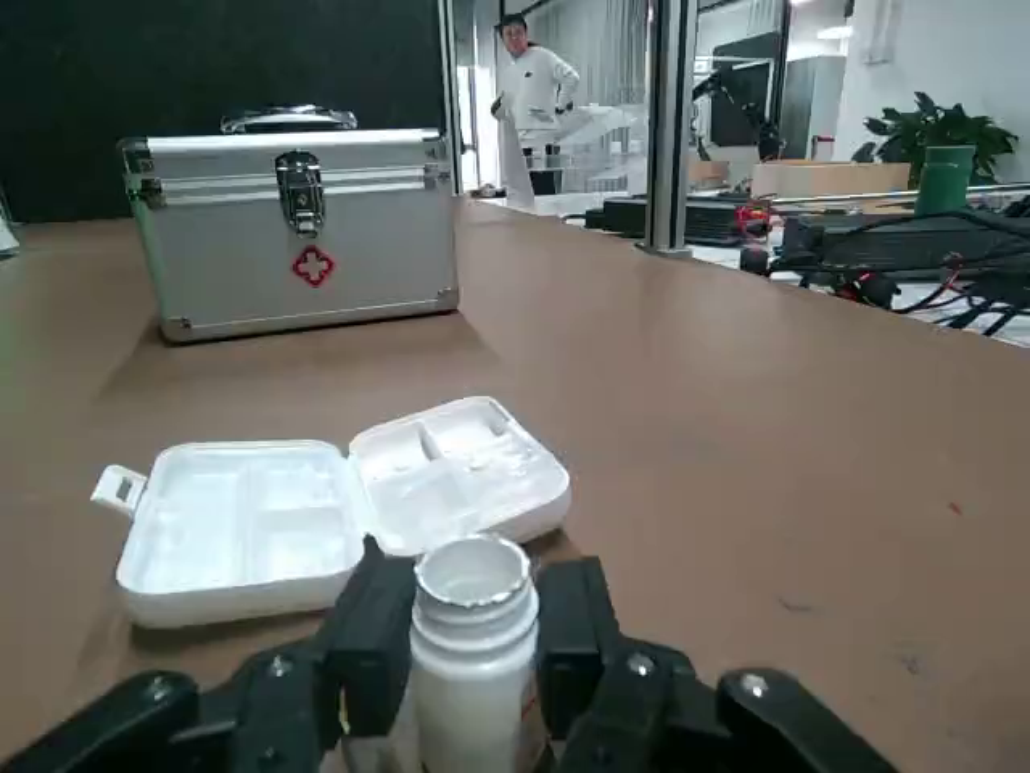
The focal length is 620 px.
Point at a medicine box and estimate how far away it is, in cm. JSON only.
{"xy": [340, 508], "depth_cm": 24.6}
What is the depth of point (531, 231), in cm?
108.0
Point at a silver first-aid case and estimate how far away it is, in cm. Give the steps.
Location: (292, 226)
Edge pixels: (143, 241), (451, 221)
Size in the image = sqrt((451 - 143)^2 + (241 - 221)^2) = 309 px
True size ≈ 24.1 cm
Distance from the camera = focal length * true size / size in the image = 620 * 24.1 / 309 = 48.4 cm
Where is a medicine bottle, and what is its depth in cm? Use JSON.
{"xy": [470, 646], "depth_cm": 11.9}
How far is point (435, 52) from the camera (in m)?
1.670
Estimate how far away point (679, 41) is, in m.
0.734
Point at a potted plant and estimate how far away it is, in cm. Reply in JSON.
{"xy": [942, 153], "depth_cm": 82.7}
